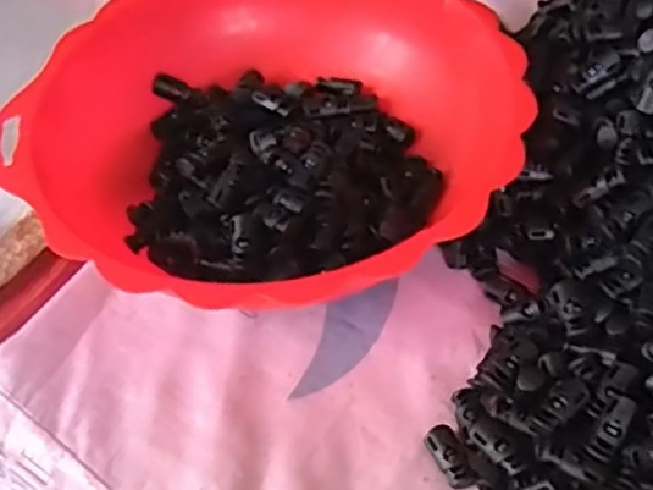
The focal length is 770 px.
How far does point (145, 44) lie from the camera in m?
0.454

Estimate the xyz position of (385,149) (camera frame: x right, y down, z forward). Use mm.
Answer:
(33, -52, 442)

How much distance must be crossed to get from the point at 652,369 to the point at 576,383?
32 mm

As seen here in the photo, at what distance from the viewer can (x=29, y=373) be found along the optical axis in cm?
37.7

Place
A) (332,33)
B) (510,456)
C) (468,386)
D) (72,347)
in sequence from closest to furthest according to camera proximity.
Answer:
(510,456) < (468,386) < (72,347) < (332,33)

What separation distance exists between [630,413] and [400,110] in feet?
0.752

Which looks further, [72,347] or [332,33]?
[332,33]

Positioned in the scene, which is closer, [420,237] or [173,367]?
[420,237]

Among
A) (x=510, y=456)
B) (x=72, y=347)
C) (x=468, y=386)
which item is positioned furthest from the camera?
(x=72, y=347)

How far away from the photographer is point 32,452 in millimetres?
354

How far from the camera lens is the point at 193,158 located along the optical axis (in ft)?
1.337

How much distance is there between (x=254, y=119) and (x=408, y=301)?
0.138 m

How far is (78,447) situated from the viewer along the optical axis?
1.156 feet

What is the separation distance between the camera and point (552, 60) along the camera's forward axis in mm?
439

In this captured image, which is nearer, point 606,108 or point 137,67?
point 606,108

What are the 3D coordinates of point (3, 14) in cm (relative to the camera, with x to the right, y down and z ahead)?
(-23.4, -16.5, 58.0)

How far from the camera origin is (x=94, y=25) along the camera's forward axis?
439 mm

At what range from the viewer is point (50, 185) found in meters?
0.380

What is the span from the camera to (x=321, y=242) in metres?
0.378

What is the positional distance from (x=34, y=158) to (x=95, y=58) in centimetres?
7.9

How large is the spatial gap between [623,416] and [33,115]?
1.029ft

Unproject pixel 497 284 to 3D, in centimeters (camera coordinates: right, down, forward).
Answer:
(8.6, 2.0, 38.7)

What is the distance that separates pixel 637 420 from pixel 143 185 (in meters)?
0.281
